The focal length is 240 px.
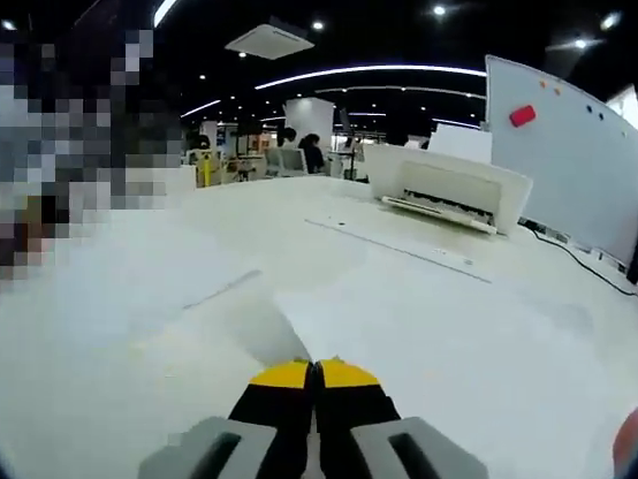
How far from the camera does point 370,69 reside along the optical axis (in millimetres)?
3521

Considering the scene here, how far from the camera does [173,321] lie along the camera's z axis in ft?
0.470

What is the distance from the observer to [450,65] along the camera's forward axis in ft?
8.530

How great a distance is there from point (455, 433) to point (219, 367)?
0.133 meters

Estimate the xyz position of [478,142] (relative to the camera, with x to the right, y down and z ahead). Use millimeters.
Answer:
(537, -334, 639)

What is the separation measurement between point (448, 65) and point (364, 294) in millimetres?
4185

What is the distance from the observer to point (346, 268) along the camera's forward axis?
9.53 inches

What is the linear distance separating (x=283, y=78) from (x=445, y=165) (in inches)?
198.29

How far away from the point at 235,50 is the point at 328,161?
7.514 ft

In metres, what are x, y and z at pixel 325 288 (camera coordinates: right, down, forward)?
(0.005, 0.042, 0.204)

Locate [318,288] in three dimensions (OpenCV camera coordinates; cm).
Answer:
(0.0, 4.2, 20.3)

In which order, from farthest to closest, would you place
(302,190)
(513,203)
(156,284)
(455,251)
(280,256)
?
1. (302,190)
2. (513,203)
3. (455,251)
4. (280,256)
5. (156,284)

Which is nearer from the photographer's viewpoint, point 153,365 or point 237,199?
point 153,365

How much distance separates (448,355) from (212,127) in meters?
5.842

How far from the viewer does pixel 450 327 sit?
158 mm

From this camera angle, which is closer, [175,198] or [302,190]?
[175,198]

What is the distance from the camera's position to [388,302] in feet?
0.622

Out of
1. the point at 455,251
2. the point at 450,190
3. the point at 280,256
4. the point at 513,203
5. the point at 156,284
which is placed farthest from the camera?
the point at 450,190

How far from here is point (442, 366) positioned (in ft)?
0.399

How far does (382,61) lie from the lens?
3222mm

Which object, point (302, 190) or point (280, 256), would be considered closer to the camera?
point (280, 256)

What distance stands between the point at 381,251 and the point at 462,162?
0.326m

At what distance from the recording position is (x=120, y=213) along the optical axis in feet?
1.324
